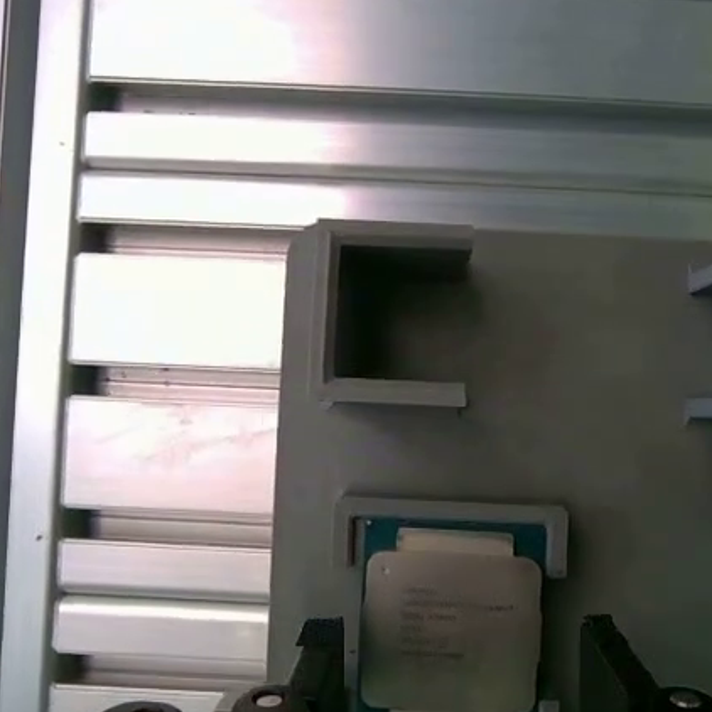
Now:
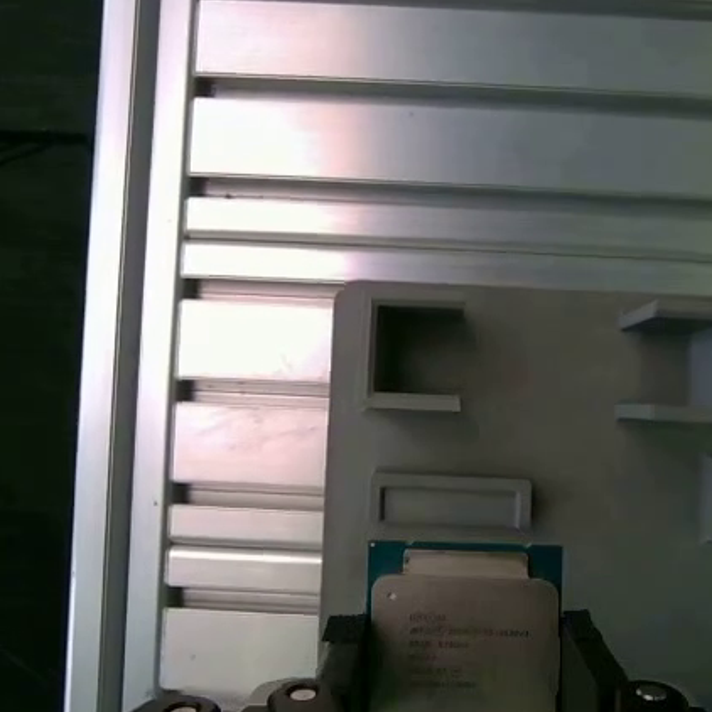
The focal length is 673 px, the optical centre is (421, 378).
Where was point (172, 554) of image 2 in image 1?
[63, 608]
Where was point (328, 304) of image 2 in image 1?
[279, 258]
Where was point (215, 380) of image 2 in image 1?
[124, 366]
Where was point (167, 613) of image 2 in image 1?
[55, 690]
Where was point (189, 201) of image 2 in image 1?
[90, 117]
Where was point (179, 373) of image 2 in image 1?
[74, 356]
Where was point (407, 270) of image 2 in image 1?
[389, 209]
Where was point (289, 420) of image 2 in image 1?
[227, 422]
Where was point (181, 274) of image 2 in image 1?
[78, 217]
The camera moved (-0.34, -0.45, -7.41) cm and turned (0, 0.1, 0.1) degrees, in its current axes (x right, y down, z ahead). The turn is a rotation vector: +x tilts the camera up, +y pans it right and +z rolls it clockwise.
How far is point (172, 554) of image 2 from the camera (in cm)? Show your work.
Match in image 1: (63, 608)
Lens distortion: small
Without the rotation = (63, 608) rotated by (0, -0.1, -0.1) degrees = (62, 609)
Disparity in x = 62 − 172 = -110 px
Pixels from centre = 62 − 421 = -359 px
Depth = (focal length × move right − pixels from centre × move ahead) ÷ disparity = (673 × (-0.34) − (-359) × (-7.41)) ÷ (-110) = (-228.82 − 2660.19) ÷ (-110) = -2889.01 ÷ (-110) = 26.3 cm
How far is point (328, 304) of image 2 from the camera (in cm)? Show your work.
Match in image 1: (279, 258)
Lens distortion: small
Without the rotation = (279, 258) rotated by (0, -0.1, -0.1) degrees = (278, 258)
Disparity in x = 278 − 328 = -50 px
Pixels from centre = 278 − 421 = -143 px
Depth = (focal length × move right − pixels from centre × move ahead) ÷ disparity = (673 × (-0.34) − (-143) × (-7.41)) ÷ (-50) = (-228.82 − 1059.63) ÷ (-50) = -1288.45 ÷ (-50) = 25.8 cm
